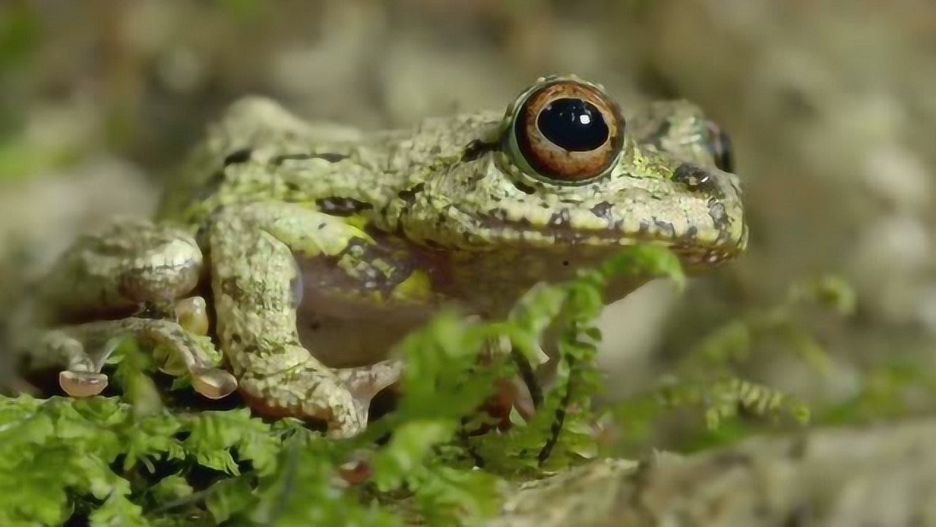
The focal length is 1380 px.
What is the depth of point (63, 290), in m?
0.071
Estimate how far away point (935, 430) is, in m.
0.050
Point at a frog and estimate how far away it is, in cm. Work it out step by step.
Position in the image: (381, 238)
Endpoints: (39, 334), (729, 154)
Size in pixels = √((729 − 39)² + (334 − 154)²) = 713 px
True size ≈ 3.4 cm
Distance from the camera = focal length × true size / size in pixels = 1380 × 3.4 / 713 = 6.6 cm
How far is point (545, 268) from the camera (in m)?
0.065
